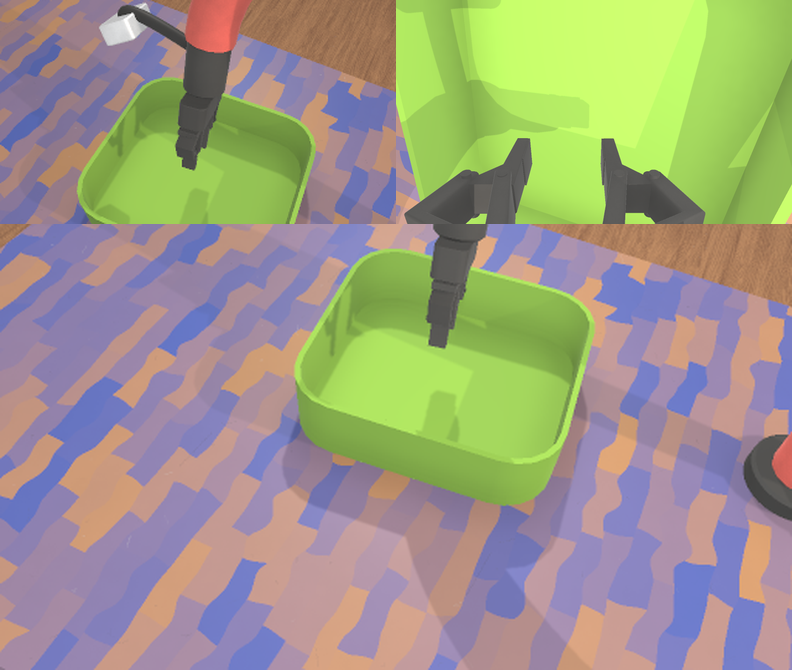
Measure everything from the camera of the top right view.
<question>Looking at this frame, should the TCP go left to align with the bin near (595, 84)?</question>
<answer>no</answer>
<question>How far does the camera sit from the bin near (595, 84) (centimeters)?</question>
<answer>21.4</answer>
